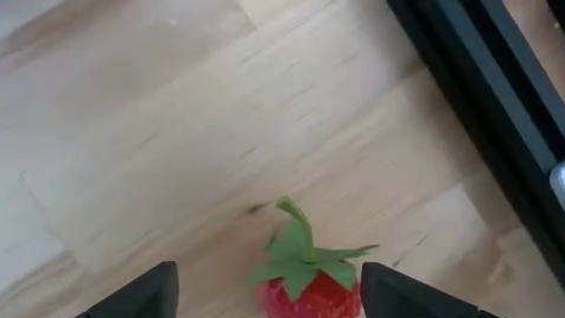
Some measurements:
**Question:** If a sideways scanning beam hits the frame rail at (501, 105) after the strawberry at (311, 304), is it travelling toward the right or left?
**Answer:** right

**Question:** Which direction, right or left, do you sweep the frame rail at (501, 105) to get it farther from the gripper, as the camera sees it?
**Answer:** right

